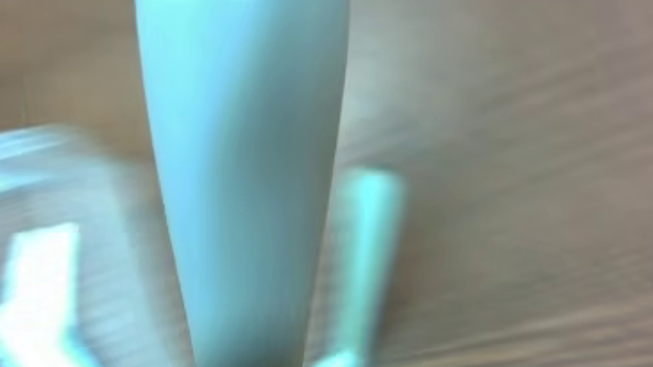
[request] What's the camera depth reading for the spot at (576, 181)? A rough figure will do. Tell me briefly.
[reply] Close to 0.29 m.
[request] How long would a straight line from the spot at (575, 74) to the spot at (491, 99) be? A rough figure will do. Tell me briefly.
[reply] Around 0.04 m.
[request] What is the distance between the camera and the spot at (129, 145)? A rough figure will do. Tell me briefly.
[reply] Roughly 0.29 m.
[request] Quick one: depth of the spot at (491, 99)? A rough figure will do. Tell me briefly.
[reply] Depth: 0.29 m.
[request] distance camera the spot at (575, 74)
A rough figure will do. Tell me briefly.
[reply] About 0.28 m from the camera.
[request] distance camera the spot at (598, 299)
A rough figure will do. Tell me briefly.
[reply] About 0.29 m from the camera.
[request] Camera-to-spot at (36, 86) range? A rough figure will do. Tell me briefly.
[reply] Approximately 0.29 m.
